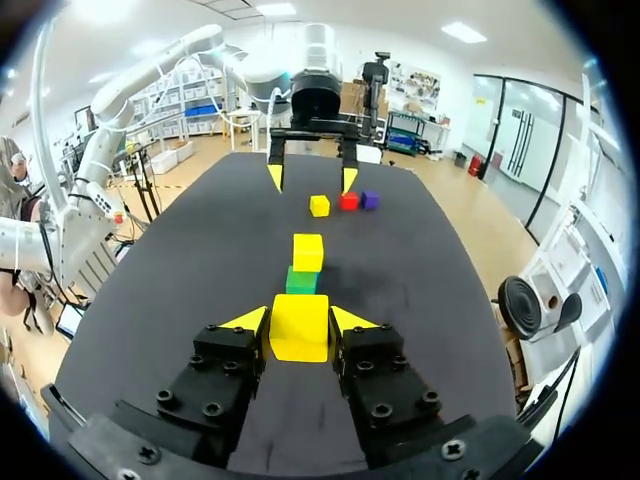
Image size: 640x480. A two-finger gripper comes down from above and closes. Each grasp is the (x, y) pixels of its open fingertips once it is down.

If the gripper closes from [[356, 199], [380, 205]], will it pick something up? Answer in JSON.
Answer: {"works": true}

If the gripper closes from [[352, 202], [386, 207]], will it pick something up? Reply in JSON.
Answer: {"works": false, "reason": "blocked"}

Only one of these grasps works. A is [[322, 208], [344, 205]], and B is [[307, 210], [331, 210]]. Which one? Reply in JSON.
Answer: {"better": "B", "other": "finger_hits_object"}

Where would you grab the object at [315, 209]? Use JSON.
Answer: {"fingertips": [[301, 203], [337, 215]]}

